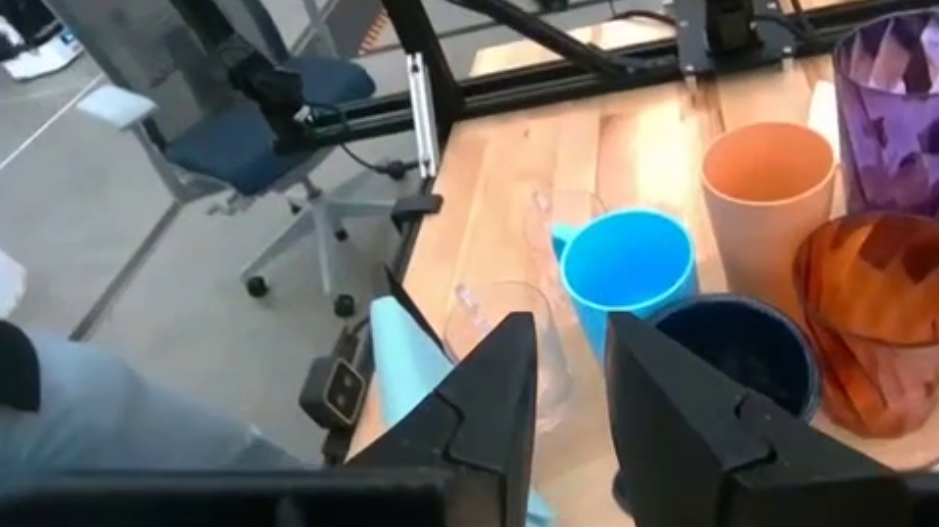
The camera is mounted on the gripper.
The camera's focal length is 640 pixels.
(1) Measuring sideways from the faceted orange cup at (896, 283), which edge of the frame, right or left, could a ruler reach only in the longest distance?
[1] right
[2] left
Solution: [2]
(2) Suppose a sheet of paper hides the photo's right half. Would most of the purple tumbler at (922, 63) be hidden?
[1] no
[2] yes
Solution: [2]
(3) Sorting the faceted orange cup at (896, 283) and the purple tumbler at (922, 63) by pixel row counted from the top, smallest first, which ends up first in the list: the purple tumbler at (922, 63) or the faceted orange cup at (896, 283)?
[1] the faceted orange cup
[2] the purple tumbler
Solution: [2]
